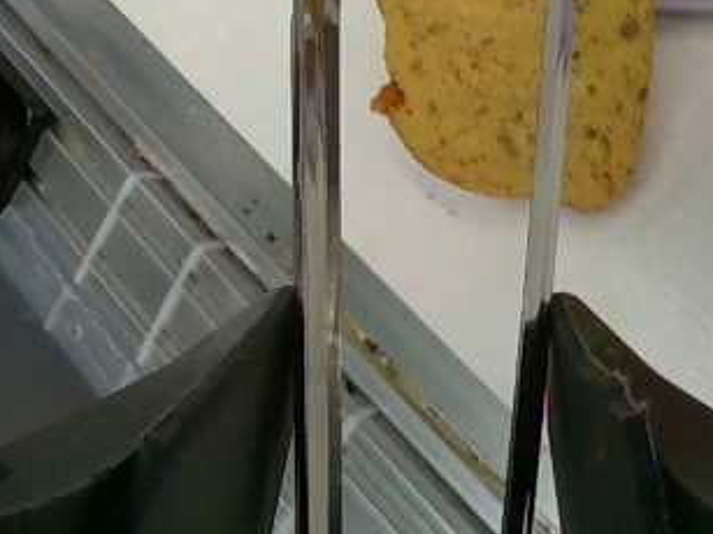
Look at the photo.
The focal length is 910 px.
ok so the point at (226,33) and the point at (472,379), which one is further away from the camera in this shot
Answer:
point at (226,33)
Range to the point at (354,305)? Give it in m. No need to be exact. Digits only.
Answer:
0.34
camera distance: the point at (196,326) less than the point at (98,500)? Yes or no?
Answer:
No.
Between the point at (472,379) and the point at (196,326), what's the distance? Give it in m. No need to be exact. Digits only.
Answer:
0.13
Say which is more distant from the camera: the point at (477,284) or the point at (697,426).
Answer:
point at (477,284)
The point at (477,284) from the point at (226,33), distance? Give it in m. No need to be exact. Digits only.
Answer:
0.15
